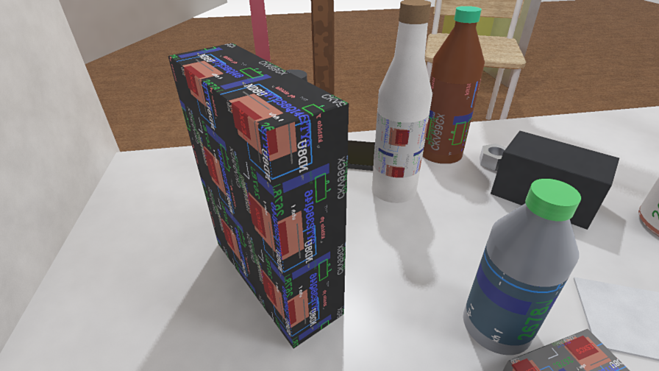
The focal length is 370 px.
From this vantage point, how far off is the nut at (x=490, y=158)? Roughly is fine.
=> Approx. 21 in
From this vantage point, how far off is the bottle at (x=454, y=88)? Roughly is fine.
=> Approx. 19 in
From this vantage point, how far off is the spot at (x=415, y=104)? Roughly is fine.
=> Approx. 16 in
From this vantage point, how far off is the spot at (x=265, y=263)? Roughly is fine.
=> Approx. 12 in
From this vantage point, how far off is the box at (x=557, y=165)? Roughly is fine.
=> Approx. 17 in
From this vantage point, how far off is the spot at (x=226, y=234)? Roughly is fine.
=> Approx. 15 in
